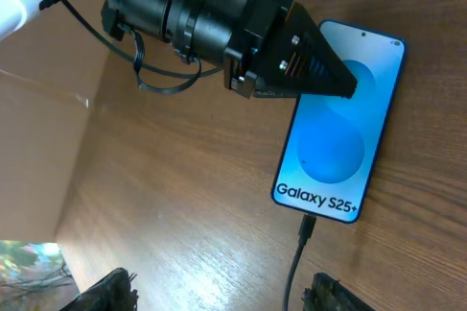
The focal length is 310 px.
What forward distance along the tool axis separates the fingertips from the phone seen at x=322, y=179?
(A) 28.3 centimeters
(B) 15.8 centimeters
B
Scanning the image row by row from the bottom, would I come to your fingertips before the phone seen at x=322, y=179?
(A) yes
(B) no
A
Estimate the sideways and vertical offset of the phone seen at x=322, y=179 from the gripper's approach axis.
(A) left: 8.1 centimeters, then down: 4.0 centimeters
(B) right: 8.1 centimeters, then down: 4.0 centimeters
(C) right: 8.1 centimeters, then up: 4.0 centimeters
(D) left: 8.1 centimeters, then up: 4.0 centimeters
B
